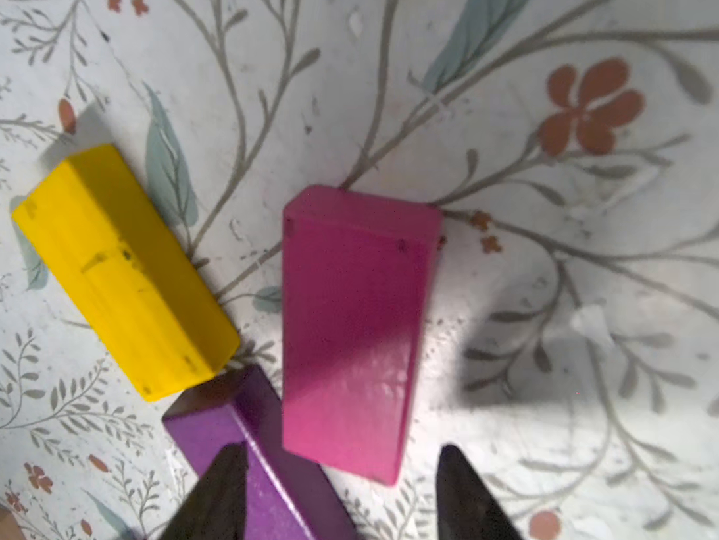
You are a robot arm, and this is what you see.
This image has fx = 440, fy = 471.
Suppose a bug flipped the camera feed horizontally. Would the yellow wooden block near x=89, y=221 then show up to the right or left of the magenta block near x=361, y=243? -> right
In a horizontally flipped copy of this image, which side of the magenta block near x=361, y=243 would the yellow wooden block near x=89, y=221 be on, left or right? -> right
